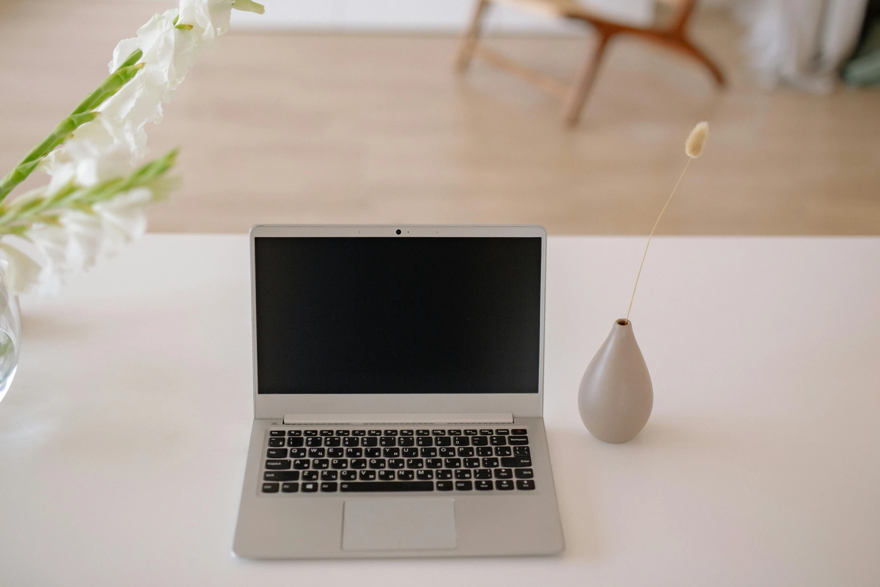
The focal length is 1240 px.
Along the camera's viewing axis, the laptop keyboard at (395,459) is 125.1 cm out.
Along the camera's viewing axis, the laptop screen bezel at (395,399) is 131.3 cm out.
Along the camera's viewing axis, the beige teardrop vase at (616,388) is 126.3 cm out.
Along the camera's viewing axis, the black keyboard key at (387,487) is 122.2 cm out.
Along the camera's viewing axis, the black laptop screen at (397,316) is 131.6 cm out.
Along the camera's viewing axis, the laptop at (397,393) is 131.4 cm out.
